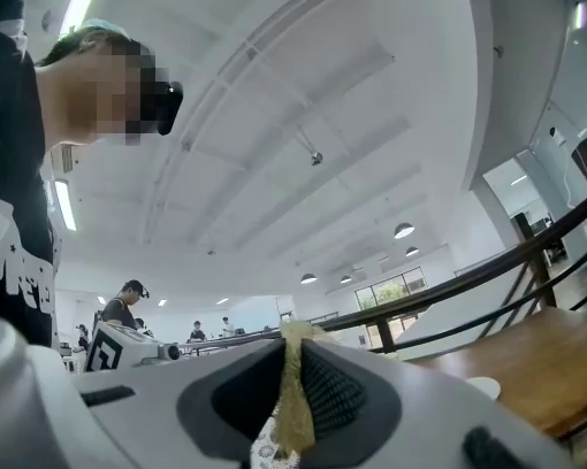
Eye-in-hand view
How far away from the viewer does the surface at (x=175, y=348) sit in m? Its depth is about 0.15 m.
Estimate the camera's range to the surface at (x=420, y=210). Report lengths in m. It's about 4.99 m away.
Guess how far the surface at (x=349, y=224) is from the lens. Report lengths in m. Approximately 5.26 m.
Tell me how far it is between the surface at (x=313, y=295) and the surface at (x=349, y=224). Report lengths in m. Estimated: 2.87 m.
